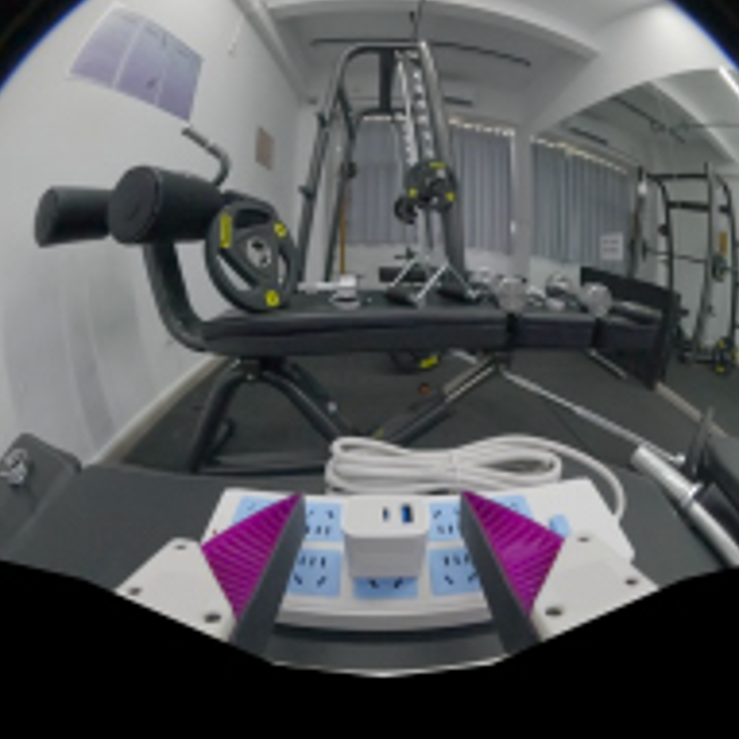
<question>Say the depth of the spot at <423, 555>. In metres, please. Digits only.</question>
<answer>0.15</answer>
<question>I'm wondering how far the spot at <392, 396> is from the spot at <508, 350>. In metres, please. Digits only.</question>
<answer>1.02</answer>
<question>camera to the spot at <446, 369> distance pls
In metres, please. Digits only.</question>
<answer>2.01</answer>
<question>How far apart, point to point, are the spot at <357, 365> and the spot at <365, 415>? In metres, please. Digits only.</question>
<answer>0.63</answer>
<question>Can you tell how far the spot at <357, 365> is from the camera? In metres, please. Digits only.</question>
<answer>2.10</answer>
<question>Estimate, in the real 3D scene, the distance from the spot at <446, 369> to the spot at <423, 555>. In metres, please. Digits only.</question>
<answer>1.91</answer>
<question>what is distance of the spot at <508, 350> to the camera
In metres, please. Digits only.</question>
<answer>0.72</answer>
